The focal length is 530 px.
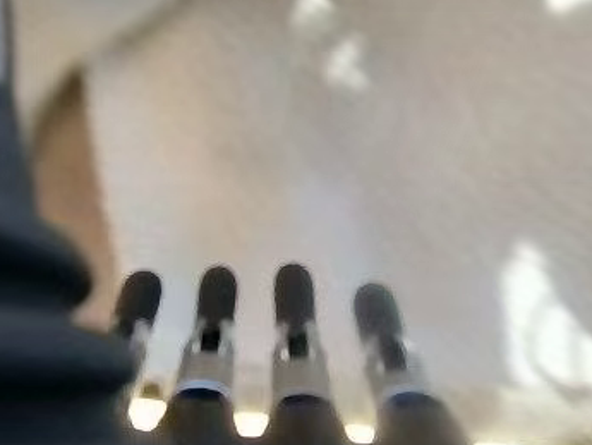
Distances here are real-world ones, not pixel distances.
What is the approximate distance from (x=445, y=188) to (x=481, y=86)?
0.054 metres

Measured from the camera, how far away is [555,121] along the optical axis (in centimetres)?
29.1

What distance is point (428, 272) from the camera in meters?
0.311

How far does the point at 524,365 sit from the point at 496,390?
22mm

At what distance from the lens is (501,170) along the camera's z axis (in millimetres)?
299

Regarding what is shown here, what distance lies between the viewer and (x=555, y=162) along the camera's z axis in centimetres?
29.8

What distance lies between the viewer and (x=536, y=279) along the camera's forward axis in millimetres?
313

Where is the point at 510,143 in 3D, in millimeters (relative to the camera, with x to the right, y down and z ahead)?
(108, -41, 294)

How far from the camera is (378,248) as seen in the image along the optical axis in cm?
30.6

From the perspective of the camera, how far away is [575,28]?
0.896ft

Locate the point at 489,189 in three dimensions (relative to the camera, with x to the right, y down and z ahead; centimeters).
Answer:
(10.1, -1.8, 30.2)

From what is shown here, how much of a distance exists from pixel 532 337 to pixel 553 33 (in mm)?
157

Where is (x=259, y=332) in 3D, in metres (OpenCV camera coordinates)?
(-0.022, 0.064, 0.314)

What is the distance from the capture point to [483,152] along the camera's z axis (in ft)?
0.967

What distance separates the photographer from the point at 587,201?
304mm

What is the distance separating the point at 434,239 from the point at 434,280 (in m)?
0.024

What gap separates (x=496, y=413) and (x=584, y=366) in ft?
0.174
